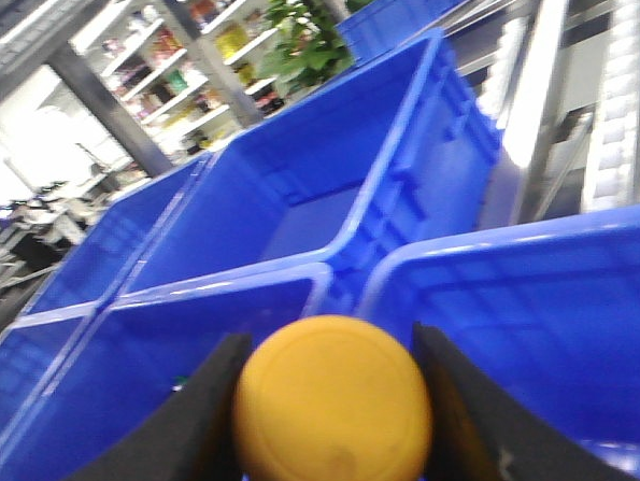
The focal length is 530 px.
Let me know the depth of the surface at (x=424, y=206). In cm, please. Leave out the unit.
50.1
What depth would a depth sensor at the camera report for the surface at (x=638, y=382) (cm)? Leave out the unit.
35.9
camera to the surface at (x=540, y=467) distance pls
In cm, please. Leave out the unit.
6.6
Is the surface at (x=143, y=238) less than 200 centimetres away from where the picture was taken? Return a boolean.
true
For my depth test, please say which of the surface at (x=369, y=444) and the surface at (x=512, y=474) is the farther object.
surface at (x=369, y=444)
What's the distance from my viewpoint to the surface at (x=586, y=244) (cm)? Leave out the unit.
27.5
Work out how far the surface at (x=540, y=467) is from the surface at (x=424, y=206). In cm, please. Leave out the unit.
44.5
